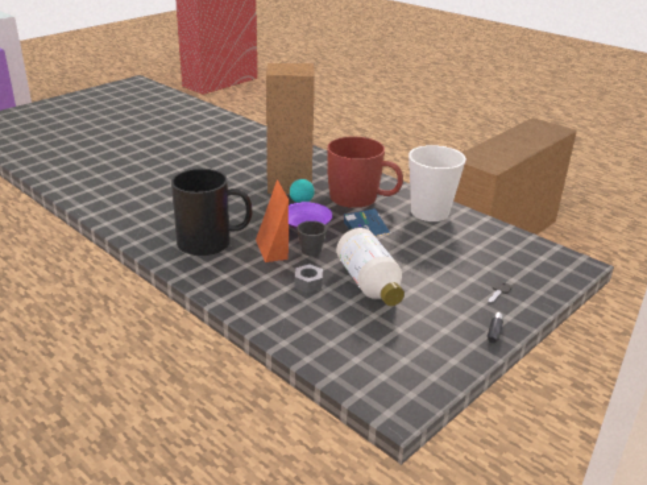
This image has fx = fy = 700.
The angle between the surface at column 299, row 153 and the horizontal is 90°.
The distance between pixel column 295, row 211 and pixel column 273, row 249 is 14.6 cm.
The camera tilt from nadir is 59°.
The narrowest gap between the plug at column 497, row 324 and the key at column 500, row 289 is 3.8 cm.
